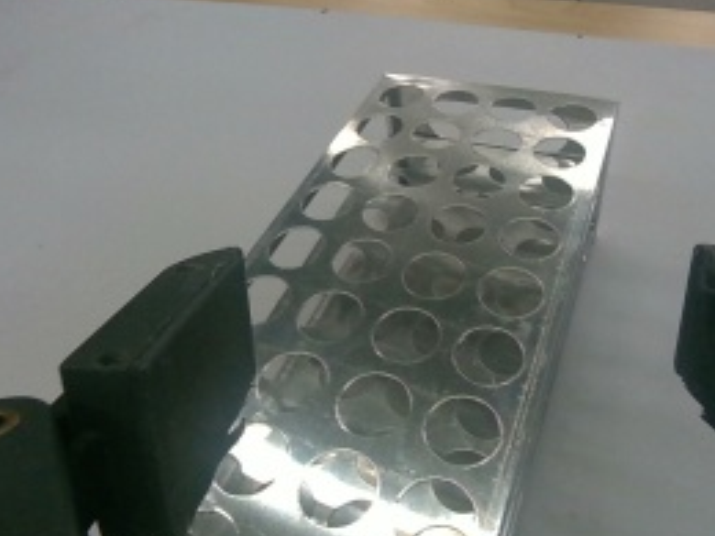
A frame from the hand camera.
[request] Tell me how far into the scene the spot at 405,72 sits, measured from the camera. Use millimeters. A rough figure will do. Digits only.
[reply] 407
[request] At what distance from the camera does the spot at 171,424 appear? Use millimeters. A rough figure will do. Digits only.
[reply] 75
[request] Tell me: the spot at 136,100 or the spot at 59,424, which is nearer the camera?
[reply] spot at 59,424
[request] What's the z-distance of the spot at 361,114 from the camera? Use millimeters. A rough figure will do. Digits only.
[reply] 246
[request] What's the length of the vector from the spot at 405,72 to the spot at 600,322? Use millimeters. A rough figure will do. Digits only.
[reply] 234
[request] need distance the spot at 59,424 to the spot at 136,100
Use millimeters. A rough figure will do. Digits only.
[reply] 395
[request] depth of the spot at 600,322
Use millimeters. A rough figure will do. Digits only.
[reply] 248
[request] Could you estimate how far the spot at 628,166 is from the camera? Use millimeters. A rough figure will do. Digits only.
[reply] 312
